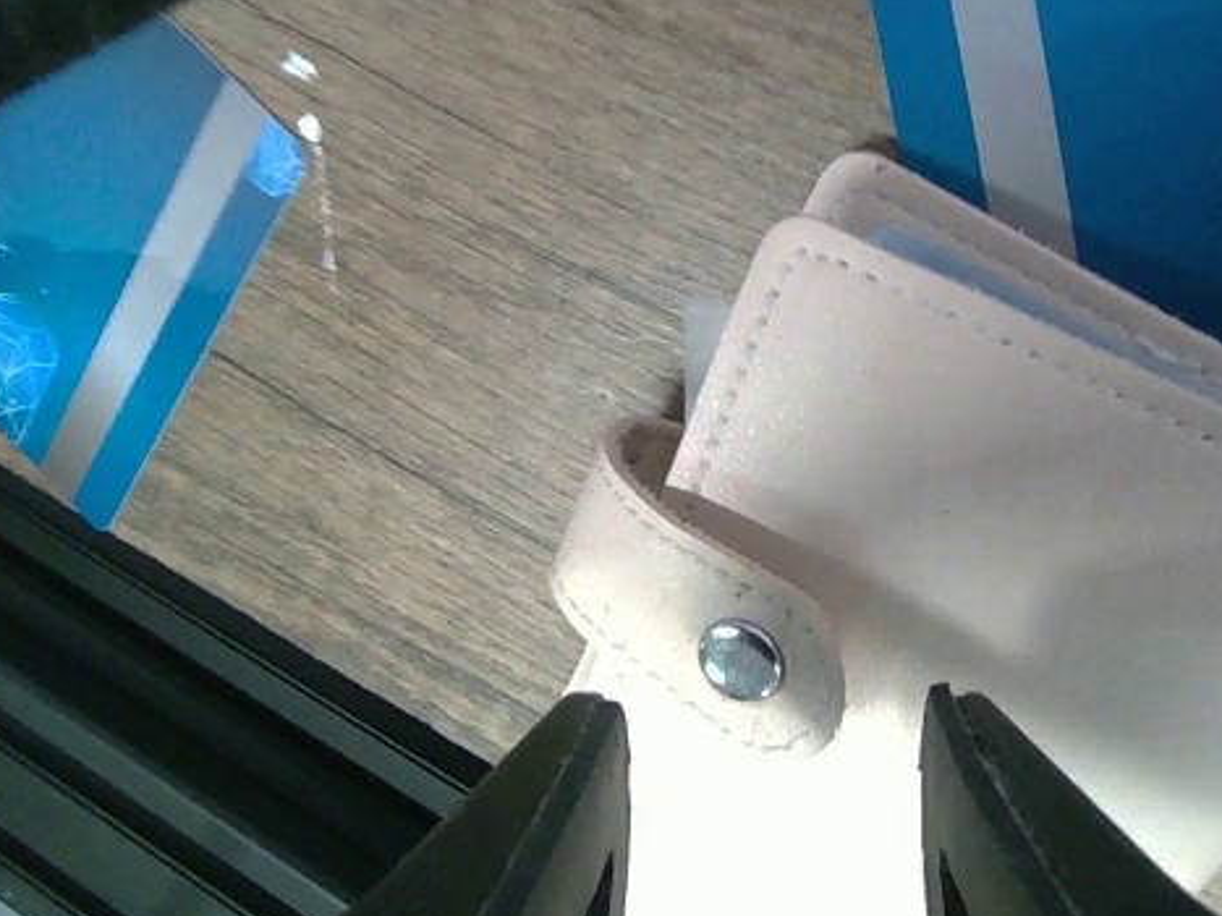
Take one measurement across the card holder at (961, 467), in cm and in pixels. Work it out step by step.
Actual span ≈ 8.3 cm
Opposite edges: (642, 421), (1213, 871)
Apparent span = √((1213 − 642)² + (871 − 421)²) = 727 px
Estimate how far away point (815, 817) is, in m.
0.120
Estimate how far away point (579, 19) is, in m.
0.127
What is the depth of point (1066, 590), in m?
0.102
